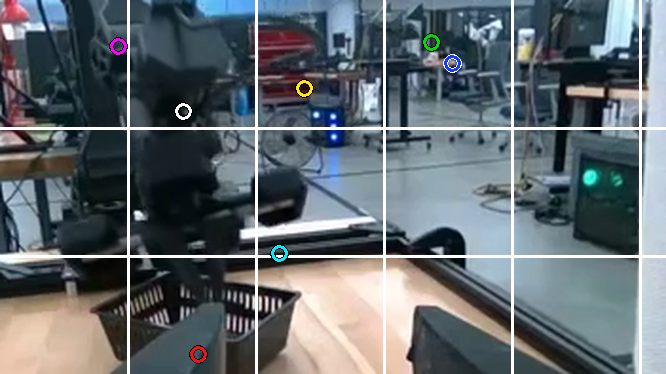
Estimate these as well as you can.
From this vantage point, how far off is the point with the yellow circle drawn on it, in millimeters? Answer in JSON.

{"result_mm": 5263}

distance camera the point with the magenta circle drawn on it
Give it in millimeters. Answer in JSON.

{"result_mm": 501}

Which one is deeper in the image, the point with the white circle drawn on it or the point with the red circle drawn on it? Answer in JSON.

{"result": "point with the white circle drawn on it"}

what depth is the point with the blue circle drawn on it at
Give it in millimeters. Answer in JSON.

{"result_mm": 5180}

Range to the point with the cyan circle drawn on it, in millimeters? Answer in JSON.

{"result_mm": 787}

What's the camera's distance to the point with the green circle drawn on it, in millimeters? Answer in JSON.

{"result_mm": 5318}

